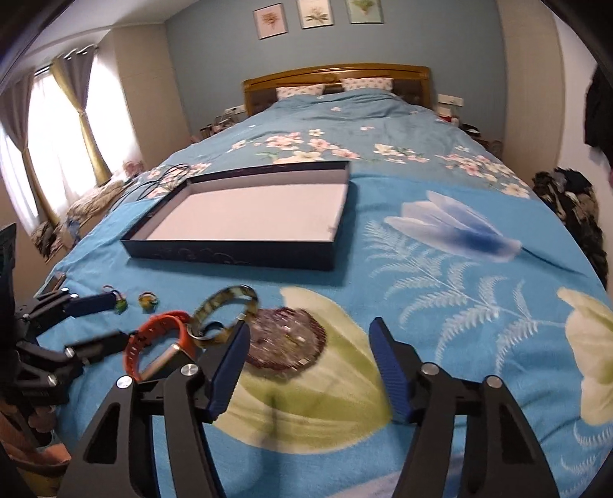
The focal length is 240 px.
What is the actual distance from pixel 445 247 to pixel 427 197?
0.328 feet

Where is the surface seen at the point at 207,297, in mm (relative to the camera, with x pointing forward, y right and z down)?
(198, -90, 43)

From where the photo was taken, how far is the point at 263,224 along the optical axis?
0.911 ft

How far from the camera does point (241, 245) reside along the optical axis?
210 mm

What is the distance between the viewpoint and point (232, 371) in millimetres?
84

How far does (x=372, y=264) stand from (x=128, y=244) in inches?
12.23

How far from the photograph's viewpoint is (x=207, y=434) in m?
0.104

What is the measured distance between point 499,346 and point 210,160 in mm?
1143

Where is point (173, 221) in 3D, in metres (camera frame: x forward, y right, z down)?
(0.332, -0.211, -0.046)

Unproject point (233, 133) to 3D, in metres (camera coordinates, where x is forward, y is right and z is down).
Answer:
(1.312, -0.456, -0.734)

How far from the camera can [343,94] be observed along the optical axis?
63.98 inches

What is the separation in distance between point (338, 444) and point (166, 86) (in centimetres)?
323.9

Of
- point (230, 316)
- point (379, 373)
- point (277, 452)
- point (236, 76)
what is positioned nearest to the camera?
point (277, 452)

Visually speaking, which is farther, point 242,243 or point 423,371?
point 242,243

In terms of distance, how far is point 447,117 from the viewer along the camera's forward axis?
5.426ft

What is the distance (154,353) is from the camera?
15.5 centimetres

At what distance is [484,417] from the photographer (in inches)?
1.72

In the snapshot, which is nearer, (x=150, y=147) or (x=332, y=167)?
(x=332, y=167)

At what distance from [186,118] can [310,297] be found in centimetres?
320.8

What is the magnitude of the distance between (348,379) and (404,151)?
813 millimetres

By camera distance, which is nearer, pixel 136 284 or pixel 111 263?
pixel 136 284

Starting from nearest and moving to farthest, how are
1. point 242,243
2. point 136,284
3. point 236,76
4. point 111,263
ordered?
point 242,243
point 136,284
point 111,263
point 236,76

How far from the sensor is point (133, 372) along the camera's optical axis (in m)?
0.130
